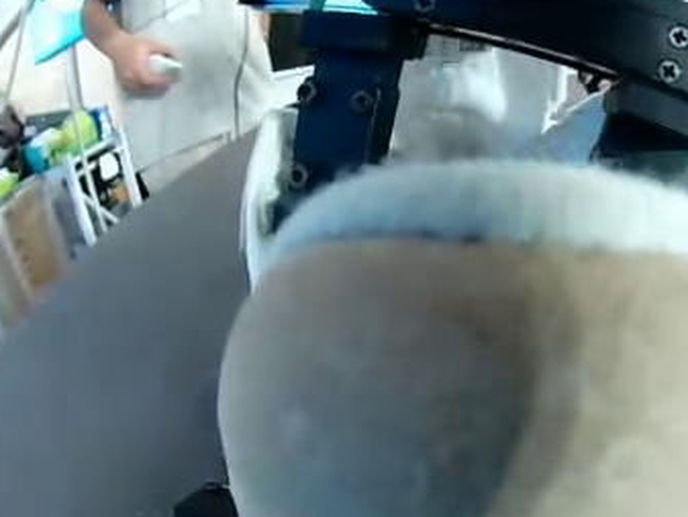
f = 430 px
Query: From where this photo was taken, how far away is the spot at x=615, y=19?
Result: Around 0.058 m
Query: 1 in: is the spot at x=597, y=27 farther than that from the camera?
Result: Yes
